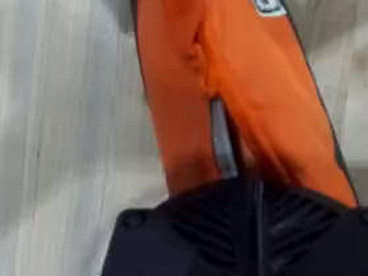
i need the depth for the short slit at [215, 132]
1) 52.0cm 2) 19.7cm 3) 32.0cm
2
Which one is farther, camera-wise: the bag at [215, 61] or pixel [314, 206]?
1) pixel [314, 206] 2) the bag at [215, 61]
2
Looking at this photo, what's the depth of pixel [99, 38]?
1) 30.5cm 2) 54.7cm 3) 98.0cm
1
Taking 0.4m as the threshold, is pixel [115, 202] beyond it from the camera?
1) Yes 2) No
2
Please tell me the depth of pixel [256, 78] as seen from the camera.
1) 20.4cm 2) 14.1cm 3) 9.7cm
1
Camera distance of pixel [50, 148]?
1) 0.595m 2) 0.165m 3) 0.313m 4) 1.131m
3
